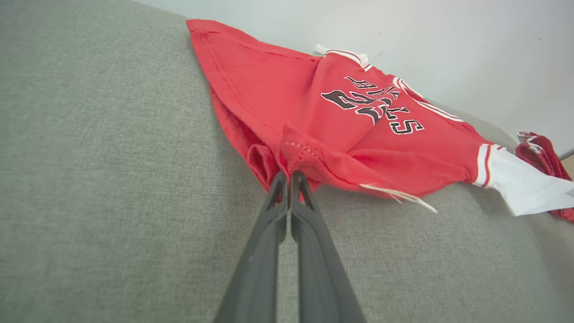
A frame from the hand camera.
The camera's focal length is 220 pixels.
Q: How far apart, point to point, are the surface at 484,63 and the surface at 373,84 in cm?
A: 47.0 cm
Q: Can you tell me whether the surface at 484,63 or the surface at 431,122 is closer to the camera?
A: The surface at 431,122
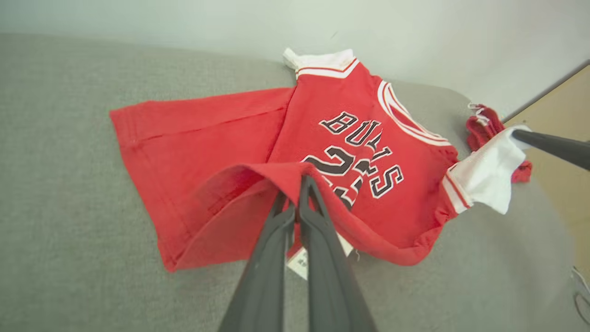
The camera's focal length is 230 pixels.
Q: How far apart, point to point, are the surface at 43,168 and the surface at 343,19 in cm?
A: 52.3 cm
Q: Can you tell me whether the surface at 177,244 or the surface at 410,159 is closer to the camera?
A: The surface at 177,244
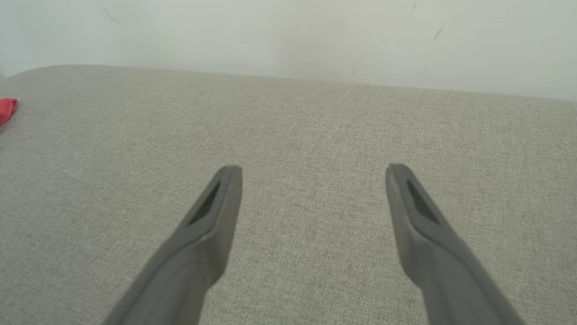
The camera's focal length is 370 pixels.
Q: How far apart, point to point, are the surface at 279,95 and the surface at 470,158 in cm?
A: 19.3 cm
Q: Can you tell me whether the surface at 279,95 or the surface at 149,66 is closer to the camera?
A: The surface at 279,95
